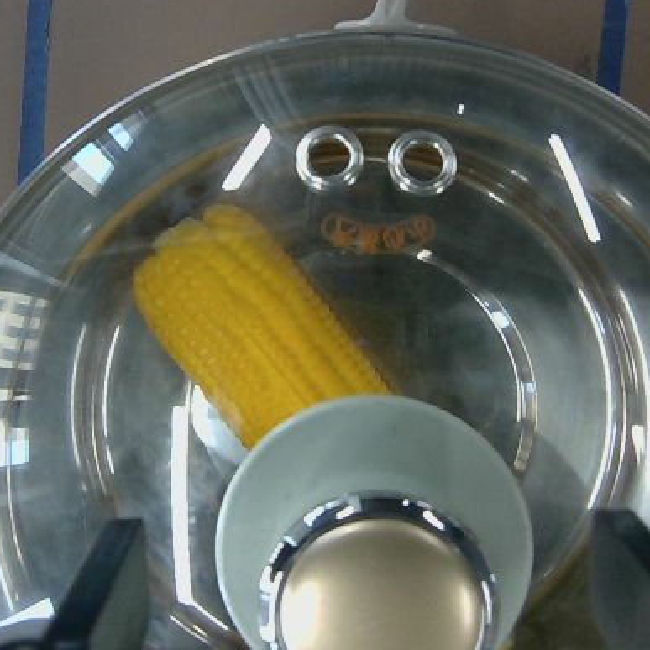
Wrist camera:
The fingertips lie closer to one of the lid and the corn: the corn.
